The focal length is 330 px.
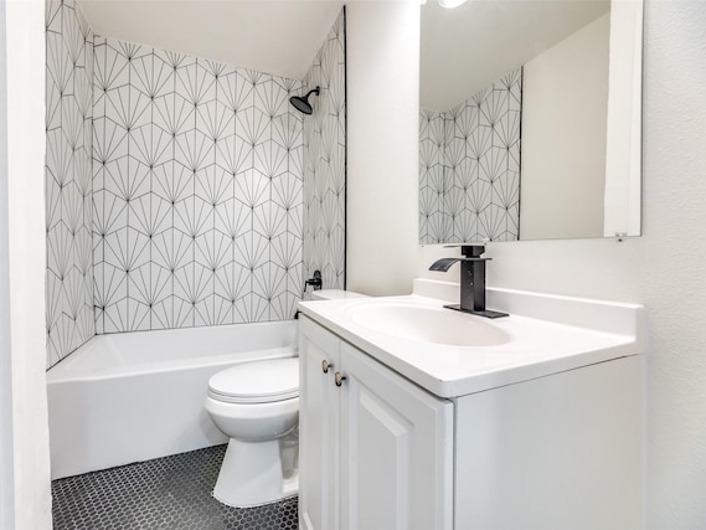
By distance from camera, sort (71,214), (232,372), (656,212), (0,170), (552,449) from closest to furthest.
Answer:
(0,170), (552,449), (656,212), (232,372), (71,214)

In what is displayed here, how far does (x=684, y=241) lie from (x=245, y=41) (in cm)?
239

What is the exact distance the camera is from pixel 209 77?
7.52 feet

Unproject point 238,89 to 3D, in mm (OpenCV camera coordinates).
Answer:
(-829, -1264, 2377)

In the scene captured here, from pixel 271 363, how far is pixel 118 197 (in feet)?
5.07

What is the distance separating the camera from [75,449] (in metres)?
1.39

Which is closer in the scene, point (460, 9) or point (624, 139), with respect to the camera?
point (624, 139)

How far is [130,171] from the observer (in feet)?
6.97

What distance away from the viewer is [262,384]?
1.33 metres

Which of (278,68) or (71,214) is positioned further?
(278,68)

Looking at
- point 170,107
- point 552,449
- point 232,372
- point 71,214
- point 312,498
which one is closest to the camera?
point 552,449

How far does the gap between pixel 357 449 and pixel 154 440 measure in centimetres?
135

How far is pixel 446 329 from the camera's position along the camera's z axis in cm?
94

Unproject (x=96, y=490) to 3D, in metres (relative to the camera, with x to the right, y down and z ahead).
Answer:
(-1.04, 0.91, 1.31)

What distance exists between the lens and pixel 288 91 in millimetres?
2542

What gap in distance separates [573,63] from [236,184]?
2107 millimetres

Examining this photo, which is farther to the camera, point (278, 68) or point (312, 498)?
point (278, 68)

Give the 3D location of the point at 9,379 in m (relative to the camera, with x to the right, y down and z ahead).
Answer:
(-0.38, 0.13, 0.36)

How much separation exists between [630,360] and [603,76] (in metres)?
0.58

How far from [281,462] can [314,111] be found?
2.15 meters

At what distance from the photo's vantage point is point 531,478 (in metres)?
0.50

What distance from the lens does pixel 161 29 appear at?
1.96 m

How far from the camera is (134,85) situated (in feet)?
6.91
